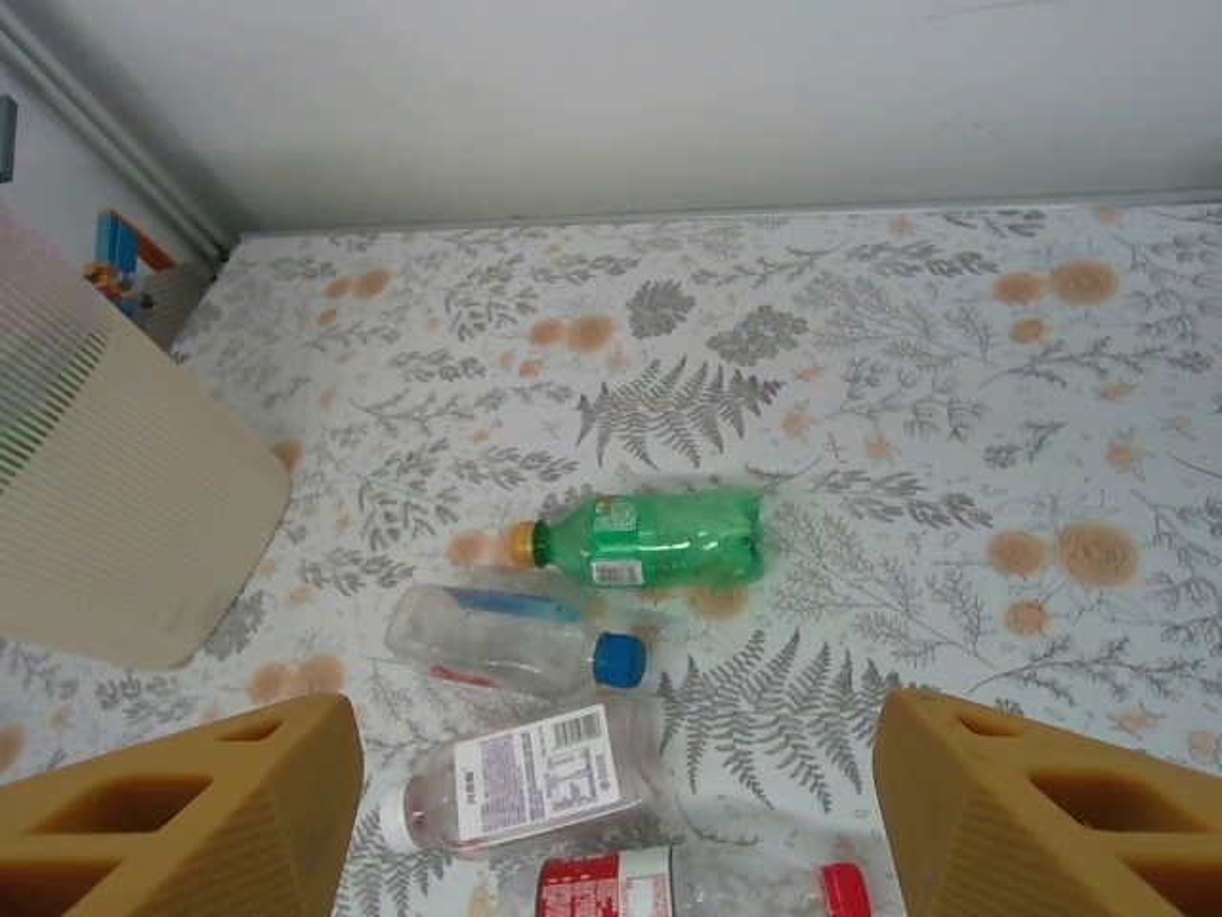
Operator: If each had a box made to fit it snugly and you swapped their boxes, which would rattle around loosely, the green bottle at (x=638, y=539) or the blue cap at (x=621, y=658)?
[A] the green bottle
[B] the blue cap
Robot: B
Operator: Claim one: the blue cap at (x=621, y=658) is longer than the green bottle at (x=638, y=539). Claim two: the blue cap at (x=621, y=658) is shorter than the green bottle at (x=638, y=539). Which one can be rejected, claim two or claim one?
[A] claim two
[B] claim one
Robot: B
